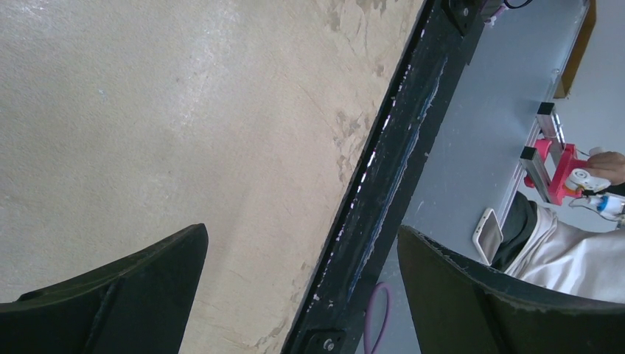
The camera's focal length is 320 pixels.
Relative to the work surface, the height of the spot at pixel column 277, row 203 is 0 mm.
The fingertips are 119 mm off the work surface.
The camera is 223 mm above the work surface.
